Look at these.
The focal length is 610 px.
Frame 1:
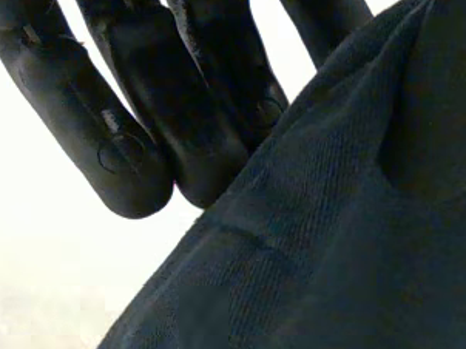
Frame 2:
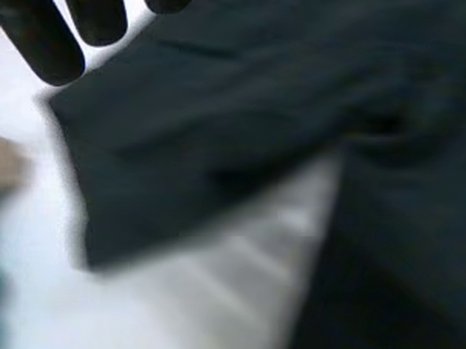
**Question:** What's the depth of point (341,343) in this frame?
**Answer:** 22.7 centimetres

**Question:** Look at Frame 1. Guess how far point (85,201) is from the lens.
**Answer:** 78.4 centimetres

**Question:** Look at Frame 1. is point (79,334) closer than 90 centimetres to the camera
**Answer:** Yes

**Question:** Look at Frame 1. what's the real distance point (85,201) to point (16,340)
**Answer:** 18.6 centimetres

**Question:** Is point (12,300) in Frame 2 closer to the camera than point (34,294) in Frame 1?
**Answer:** Yes

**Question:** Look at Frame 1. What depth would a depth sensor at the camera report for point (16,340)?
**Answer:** 71.7 centimetres

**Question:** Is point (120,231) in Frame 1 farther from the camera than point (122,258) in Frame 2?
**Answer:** Yes

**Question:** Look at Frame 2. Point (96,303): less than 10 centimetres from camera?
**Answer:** No

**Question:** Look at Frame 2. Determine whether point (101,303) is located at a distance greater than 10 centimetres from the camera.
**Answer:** Yes

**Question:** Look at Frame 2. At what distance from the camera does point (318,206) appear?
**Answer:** 27.0 centimetres

